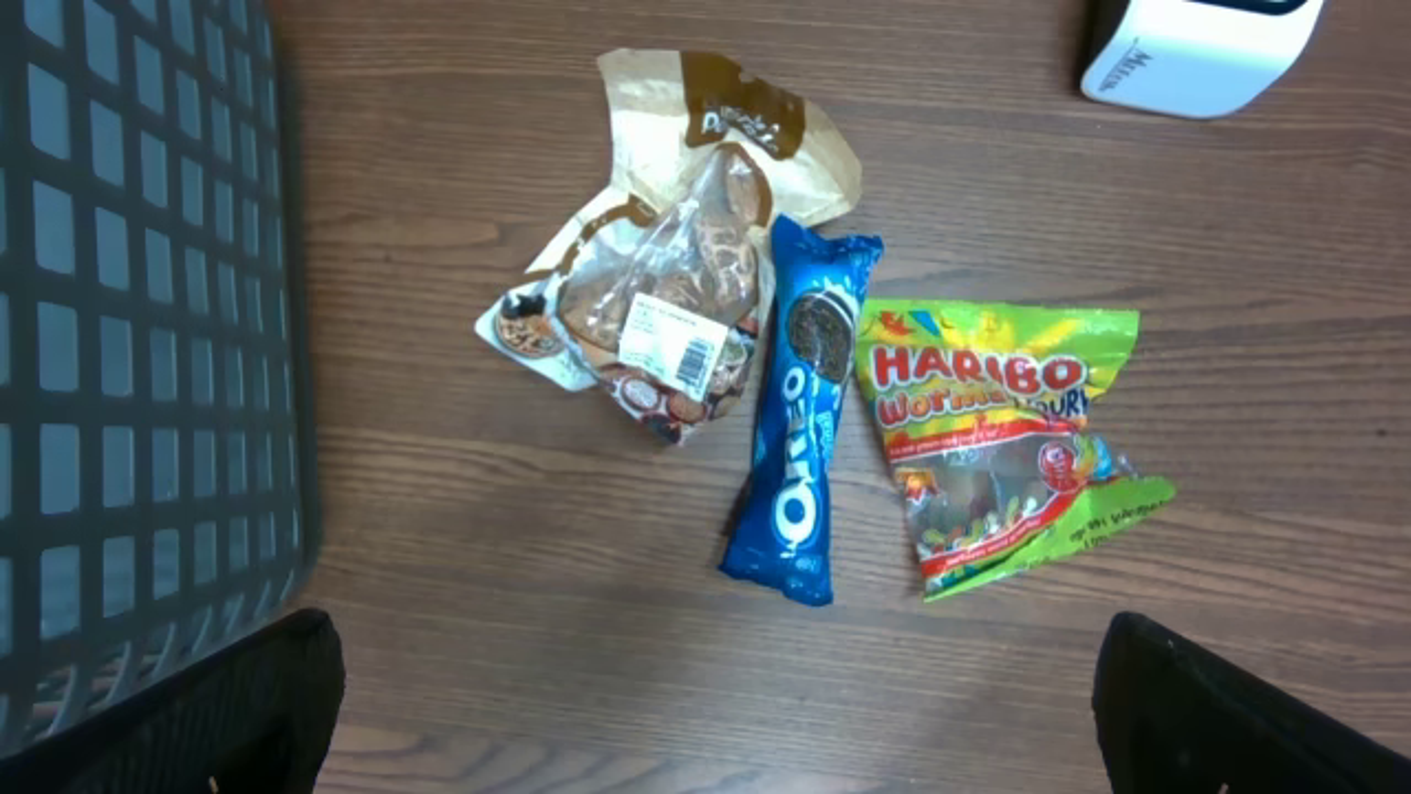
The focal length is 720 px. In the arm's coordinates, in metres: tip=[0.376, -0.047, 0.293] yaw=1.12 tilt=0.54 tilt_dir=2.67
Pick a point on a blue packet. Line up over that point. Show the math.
Blue packet: at (777, 554)
Going straight down, the gripper lands at: (699, 504)
Gap right in the image ~ 0.040 m
Gap up in the image ~ -0.022 m
Image right, in the arm's axes = (cos(yaw), sin(yaw)) = (cos(1.12), sin(1.12)) = (0.436, 0.900)
Image up, in the arm's axes = (-sin(yaw), cos(yaw)) = (-0.900, 0.436)
Move = gap right * image right + gap up * image up = 0.040 * (0.436, 0.900) + (-0.022) * (-0.900, 0.436) = (0.037, 0.026) m
Goal = tip + move = (0.376, -0.047) + (0.037, 0.026) = (0.413, -0.021) m
Length of the move = sqrt(0.037**2 + 0.026**2) = 0.045 m
Lined up before the move (within 0.02 m)? 0.045 >= 0.02, so no
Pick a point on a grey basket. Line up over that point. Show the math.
Grey basket: at (159, 508)
Going straight down, the gripper lands at: (699, 504)
Gap right in the image ~ -0.192 m
Gap up in the image ~ 0.006 m
Image right, in the arm's axes = (cos(yaw), sin(yaw)) = (cos(1.12), sin(1.12)) = (0.436, 0.900)
Image up, in the arm's axes = (-sin(yaw), cos(yaw)) = (-0.900, 0.436)
Move = gap right * image right + gap up * image up = -0.192 * (0.436, 0.900) + 0.006 * (-0.900, 0.436) = (-0.089, -0.170) m
Goal = tip + move = (0.376, -0.047) + (-0.089, -0.170) = (0.287, -0.217) m
Length of the move = sqrt((-0.089)**2 + (-0.170)**2) = 0.192 m
Lined up before the move (within 0.02 m)? 0.192 >= 0.02, so no
